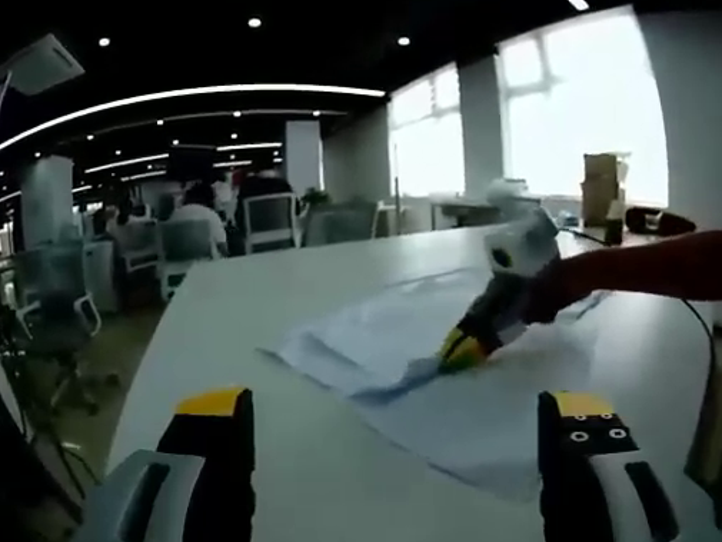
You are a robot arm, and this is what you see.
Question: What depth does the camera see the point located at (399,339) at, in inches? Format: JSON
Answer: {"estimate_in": 15.2}

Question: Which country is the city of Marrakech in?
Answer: Marrakech is in Morocco.

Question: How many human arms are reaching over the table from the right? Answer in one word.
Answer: One

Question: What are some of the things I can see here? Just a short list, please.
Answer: Table, cloth, grippers, chairs, windows, ceiling lights

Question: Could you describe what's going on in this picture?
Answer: In a dim, open office, someone's arm reaches in from the right, holding a gripper device with yellow tips against a pale cloth on a white table. Two dark jaws with yellow tips frame the bottom of the view. Behind the table are office chairs, seated people and bright windows.

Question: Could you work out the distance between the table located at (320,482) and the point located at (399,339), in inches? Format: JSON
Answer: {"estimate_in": 9.2}

